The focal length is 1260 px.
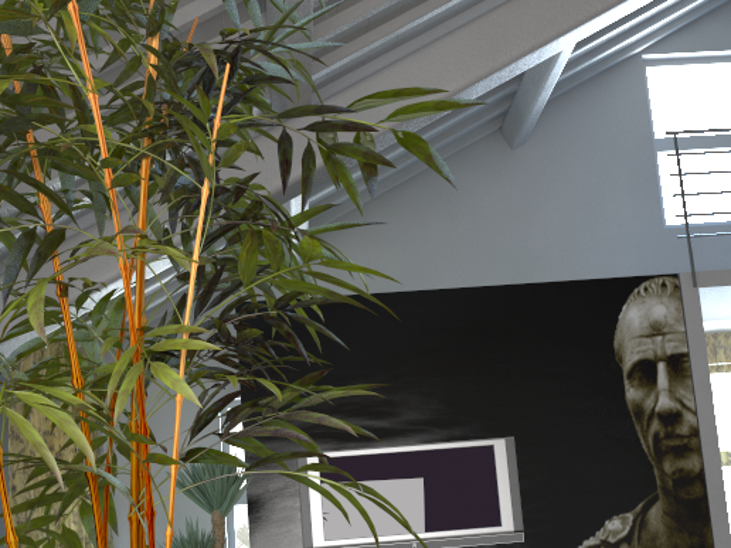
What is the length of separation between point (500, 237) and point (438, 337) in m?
2.14

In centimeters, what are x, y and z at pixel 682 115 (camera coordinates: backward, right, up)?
(-1025, 257, 129)

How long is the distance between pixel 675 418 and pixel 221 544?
3.12 m

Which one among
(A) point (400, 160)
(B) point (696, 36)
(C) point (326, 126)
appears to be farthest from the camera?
(B) point (696, 36)

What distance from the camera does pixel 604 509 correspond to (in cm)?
764

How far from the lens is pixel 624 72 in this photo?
1018cm

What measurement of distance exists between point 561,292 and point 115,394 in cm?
599

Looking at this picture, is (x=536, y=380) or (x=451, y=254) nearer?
(x=536, y=380)

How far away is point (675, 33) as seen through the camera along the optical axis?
10.3m

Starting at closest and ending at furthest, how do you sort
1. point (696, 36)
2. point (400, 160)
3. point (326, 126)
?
1. point (326, 126)
2. point (400, 160)
3. point (696, 36)

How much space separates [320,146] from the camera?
6.73ft

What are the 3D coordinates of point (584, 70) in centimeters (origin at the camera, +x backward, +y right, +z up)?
(-1004, 174, 161)

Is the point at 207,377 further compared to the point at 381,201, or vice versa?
the point at 381,201

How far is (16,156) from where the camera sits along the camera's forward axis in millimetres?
1987

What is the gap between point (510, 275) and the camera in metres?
9.72

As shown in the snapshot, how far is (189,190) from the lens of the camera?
2.19m

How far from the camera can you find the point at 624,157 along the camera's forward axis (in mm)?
10000

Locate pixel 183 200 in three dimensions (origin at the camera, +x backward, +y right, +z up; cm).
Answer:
(-220, -32, 13)

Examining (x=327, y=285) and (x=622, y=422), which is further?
(x=327, y=285)

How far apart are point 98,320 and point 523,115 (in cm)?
728

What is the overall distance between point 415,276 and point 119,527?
2.90 metres

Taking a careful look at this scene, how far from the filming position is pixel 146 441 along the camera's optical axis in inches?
66.3

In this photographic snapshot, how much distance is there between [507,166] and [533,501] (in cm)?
322
